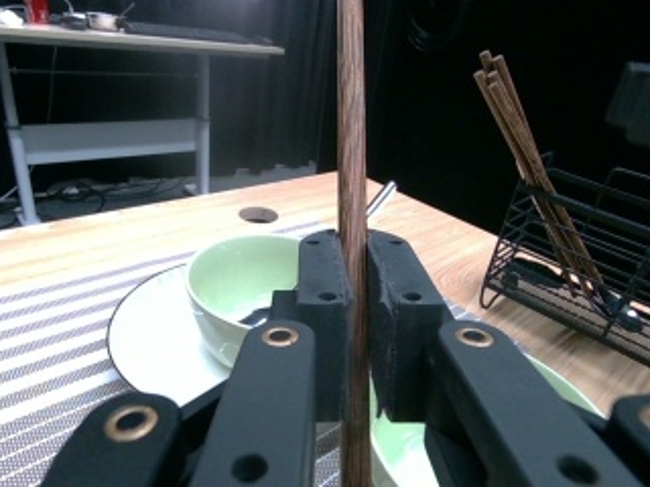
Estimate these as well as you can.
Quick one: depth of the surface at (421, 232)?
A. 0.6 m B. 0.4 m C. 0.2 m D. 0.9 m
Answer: A. 0.6 m
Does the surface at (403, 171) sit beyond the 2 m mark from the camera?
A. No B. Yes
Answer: A. No
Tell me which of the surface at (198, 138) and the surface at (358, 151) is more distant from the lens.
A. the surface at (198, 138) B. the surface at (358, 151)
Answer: A. the surface at (198, 138)
